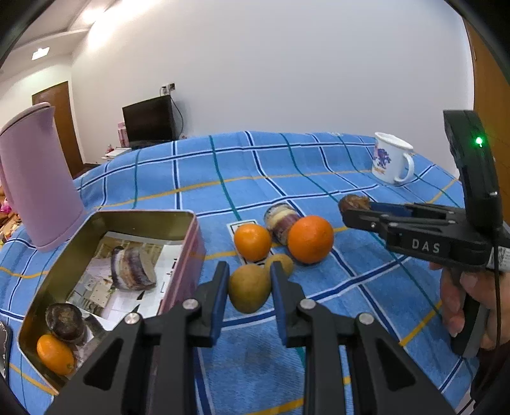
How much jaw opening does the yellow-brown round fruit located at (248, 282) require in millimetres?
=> about 27 millimetres
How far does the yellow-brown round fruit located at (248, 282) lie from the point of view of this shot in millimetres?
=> about 103 millimetres
